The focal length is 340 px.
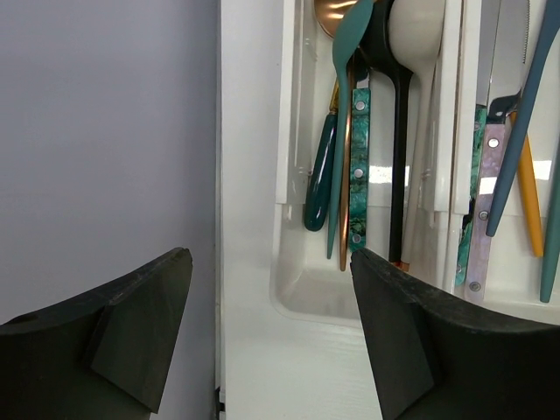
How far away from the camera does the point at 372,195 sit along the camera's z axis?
0.24m

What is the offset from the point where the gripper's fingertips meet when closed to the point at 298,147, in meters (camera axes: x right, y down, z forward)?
(0.017, -0.061, 0.076)

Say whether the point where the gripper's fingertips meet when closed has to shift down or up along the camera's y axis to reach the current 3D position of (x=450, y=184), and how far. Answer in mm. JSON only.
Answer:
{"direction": "up", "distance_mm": 32}

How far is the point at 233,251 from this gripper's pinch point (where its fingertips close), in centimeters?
13.9

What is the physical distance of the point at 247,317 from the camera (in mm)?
282

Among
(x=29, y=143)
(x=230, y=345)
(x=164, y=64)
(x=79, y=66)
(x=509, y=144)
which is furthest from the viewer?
(x=230, y=345)

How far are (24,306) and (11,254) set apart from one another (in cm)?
2.7

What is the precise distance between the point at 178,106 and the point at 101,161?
9.1cm

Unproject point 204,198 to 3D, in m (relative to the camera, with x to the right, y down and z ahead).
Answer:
(-0.070, -0.015, 0.309)

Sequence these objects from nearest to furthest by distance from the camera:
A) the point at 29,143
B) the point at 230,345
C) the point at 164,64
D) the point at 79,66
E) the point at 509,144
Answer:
the point at 29,143 < the point at 79,66 < the point at 509,144 < the point at 164,64 < the point at 230,345

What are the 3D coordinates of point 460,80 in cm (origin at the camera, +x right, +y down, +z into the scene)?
(9.3, -7.0, 17.6)

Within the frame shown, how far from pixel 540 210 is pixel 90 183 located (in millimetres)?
275

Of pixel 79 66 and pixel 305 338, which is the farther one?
pixel 305 338

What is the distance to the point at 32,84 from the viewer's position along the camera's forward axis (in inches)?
6.39

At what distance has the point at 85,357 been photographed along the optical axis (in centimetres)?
7.3

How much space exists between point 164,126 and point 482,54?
0.737ft

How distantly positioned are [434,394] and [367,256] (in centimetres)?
6.0

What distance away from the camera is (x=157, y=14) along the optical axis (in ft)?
0.80

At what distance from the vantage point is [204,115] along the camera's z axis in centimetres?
30.5

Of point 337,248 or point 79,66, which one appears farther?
point 337,248

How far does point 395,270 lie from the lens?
11.0cm

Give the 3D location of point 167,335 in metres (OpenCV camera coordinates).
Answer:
(-0.041, 0.043, 0.121)

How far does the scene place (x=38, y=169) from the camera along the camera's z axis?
6.53 inches

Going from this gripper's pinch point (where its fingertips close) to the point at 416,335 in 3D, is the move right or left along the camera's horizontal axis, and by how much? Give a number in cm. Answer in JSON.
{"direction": "right", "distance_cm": 3.6}

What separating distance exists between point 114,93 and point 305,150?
128mm

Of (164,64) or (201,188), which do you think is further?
(201,188)

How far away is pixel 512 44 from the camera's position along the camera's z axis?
0.711ft
